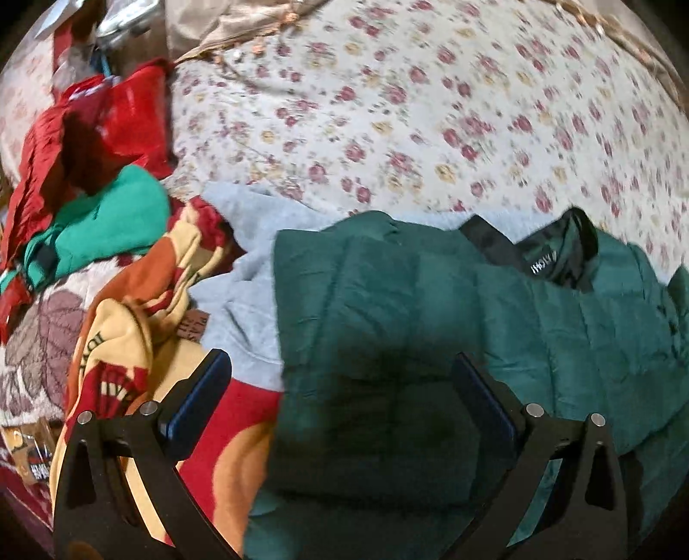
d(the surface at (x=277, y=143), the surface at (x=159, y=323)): 11.4 inches
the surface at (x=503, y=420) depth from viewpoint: 2.5 inches
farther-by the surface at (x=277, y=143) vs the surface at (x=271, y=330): 5.1 inches
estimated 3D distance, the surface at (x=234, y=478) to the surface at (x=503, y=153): 16.8 inches
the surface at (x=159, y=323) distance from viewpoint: 8.5 inches
